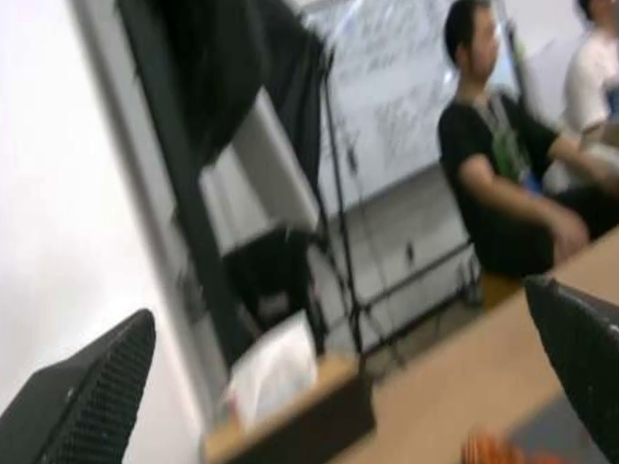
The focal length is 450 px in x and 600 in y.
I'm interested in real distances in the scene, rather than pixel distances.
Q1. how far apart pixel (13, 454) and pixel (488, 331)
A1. approximately 29.9 in

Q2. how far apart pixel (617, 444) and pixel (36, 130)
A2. approximately 26.1 in

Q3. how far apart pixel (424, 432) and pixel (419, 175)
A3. approximately 103.5 in

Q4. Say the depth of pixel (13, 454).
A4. approximately 2.9 in

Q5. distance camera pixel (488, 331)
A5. approximately 29.3 in

